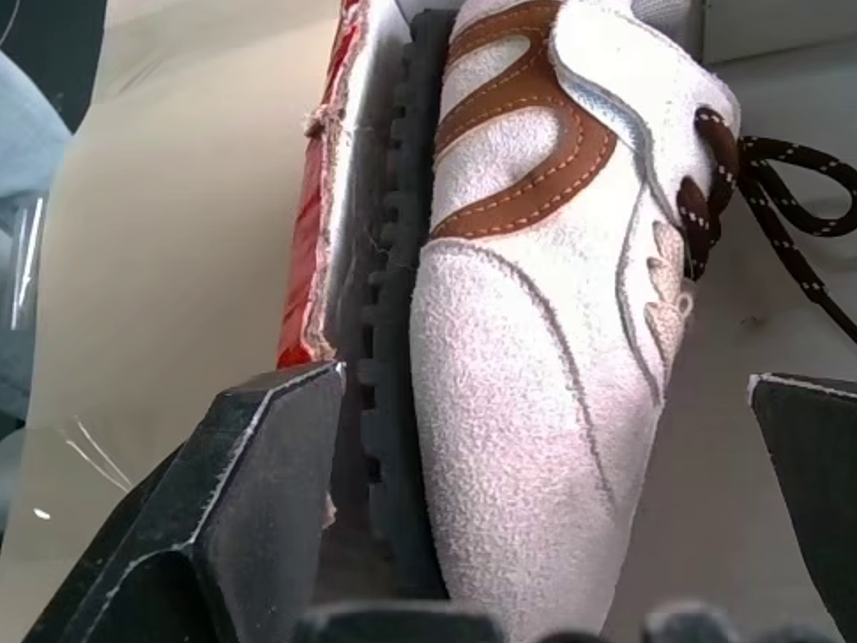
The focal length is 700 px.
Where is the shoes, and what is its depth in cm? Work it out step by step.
Pixel: (555, 288)
Opposite edges: (414, 290), (685, 328)
Apparent size = sqrt((685 - 414)**2 + (328 - 290)**2) = 274 px
Physical size ~ 4.9 cm
Depth = focal length * physical size / apparent size = 700 * 4.9 / 274 = 12.5 cm
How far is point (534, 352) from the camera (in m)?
0.11
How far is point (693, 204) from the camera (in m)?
0.14
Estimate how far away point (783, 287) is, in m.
0.17
